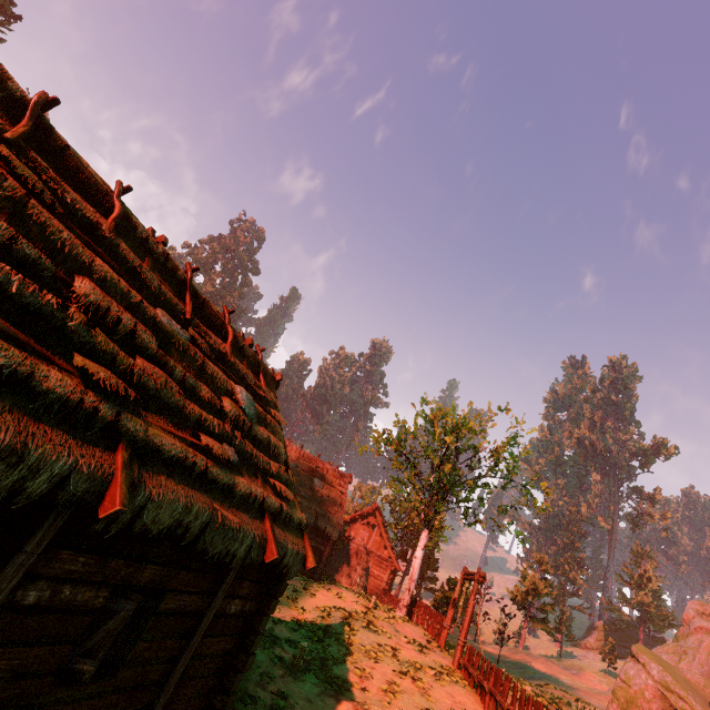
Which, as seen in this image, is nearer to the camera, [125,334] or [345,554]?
[125,334]

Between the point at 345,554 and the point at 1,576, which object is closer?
the point at 1,576

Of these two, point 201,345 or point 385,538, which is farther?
point 385,538

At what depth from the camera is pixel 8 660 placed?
4219 millimetres

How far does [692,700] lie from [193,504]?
38272 millimetres

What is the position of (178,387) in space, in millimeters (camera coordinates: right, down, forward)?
(-3308, 612, 6637)

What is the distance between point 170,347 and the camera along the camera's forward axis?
7.12 meters

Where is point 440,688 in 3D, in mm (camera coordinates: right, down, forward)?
(2923, 11335, 12070)

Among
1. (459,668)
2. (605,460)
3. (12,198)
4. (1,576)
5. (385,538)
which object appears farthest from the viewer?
(605,460)

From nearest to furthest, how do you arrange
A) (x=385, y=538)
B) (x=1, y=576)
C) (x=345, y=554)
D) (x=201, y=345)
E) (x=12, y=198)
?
1. (x=1, y=576)
2. (x=12, y=198)
3. (x=201, y=345)
4. (x=345, y=554)
5. (x=385, y=538)

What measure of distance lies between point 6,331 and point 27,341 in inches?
8.9

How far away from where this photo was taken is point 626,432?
76.5m

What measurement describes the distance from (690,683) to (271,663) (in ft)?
118

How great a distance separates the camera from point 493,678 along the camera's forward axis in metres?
11.9

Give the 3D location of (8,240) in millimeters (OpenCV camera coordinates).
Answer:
(-4505, -1492, 4613)

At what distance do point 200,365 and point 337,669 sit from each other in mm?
11499

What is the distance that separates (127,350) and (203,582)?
4544 millimetres

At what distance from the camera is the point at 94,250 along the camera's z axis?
242 inches

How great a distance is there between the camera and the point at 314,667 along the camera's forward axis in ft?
36.8

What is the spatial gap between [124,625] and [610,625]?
3229 inches

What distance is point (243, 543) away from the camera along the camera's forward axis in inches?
268

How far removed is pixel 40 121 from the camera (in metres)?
6.04

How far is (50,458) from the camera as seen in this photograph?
12.6 ft
